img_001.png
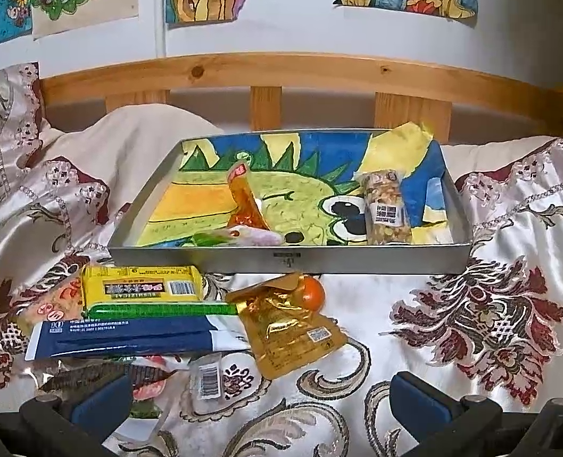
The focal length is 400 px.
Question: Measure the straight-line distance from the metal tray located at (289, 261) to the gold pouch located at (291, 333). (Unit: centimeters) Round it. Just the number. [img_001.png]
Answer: 9

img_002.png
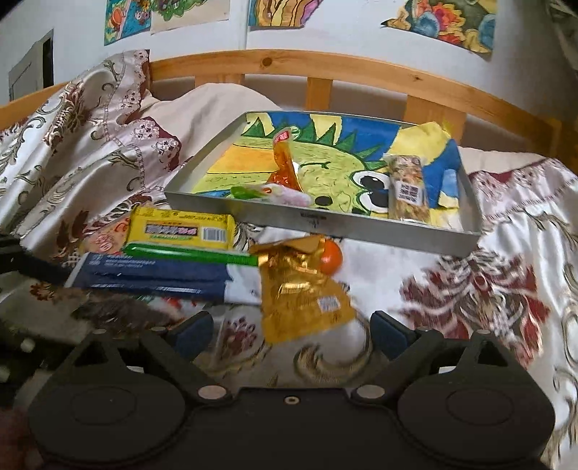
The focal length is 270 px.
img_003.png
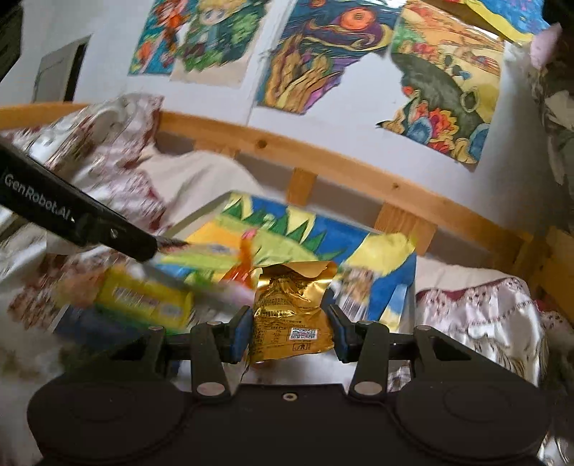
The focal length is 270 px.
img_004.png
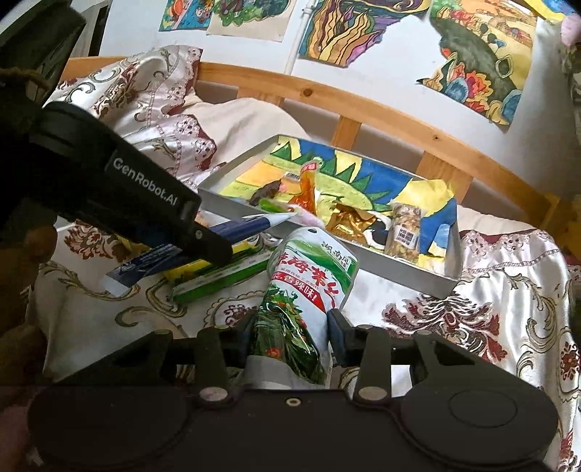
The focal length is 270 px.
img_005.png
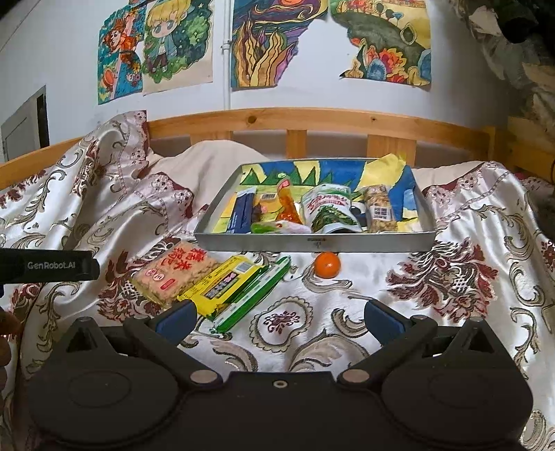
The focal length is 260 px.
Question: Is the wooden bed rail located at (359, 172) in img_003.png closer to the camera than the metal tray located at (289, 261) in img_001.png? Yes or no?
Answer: No.

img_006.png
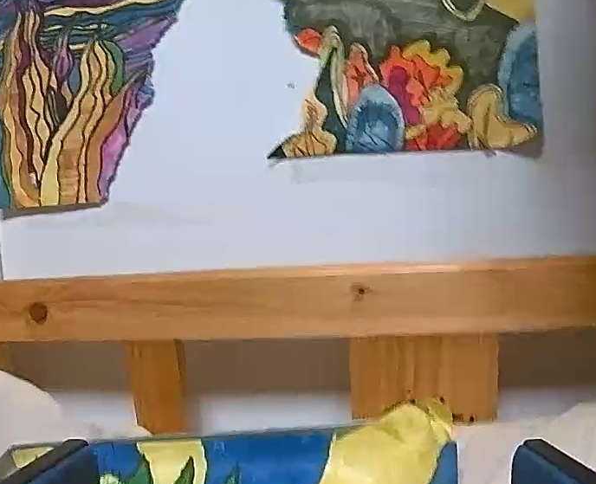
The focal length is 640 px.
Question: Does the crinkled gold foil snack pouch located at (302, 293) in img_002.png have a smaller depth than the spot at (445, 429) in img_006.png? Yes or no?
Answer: Yes.

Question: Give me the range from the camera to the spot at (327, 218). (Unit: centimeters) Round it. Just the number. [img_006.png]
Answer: 57

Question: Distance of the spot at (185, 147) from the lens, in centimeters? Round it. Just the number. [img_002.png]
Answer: 40

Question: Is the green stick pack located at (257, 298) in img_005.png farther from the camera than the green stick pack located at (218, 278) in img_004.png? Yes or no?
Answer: Yes.

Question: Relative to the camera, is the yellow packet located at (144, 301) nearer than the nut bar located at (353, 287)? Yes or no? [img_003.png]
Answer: Yes.

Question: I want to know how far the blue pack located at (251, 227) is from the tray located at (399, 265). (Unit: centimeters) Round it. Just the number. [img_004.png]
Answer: 17

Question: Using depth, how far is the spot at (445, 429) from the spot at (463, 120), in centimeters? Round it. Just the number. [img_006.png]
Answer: 27

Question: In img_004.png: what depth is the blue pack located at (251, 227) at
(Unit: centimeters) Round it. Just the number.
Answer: 21

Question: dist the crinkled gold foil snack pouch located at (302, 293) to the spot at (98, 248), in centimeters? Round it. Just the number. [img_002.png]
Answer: 21

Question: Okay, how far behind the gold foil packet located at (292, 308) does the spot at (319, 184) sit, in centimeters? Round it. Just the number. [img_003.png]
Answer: 39

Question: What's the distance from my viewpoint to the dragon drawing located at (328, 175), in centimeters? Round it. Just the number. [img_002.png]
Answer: 34

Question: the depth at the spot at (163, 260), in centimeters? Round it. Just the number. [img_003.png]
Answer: 36

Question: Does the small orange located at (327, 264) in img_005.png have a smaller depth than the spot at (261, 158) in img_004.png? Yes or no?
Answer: Yes.

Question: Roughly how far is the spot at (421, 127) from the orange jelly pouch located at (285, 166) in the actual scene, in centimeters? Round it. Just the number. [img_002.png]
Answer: 26

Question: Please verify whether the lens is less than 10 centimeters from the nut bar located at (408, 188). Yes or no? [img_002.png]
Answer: No.

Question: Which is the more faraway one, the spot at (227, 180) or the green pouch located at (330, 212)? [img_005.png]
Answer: spot at (227, 180)

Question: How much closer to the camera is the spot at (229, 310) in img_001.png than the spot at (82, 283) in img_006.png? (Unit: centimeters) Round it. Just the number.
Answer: 22

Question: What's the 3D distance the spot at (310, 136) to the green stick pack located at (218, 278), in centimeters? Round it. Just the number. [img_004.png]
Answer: 44

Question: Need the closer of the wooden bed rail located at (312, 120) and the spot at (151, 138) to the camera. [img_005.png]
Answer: wooden bed rail located at (312, 120)

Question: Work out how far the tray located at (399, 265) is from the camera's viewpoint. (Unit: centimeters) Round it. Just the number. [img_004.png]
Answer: 29

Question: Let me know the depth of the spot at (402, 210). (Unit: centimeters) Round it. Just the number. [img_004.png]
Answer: 36

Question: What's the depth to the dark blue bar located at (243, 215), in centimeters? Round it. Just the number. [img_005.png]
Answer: 42

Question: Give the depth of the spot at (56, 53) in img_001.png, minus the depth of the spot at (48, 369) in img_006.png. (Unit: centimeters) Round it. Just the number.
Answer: 10

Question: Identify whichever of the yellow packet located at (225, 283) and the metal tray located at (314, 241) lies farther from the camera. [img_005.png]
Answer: metal tray

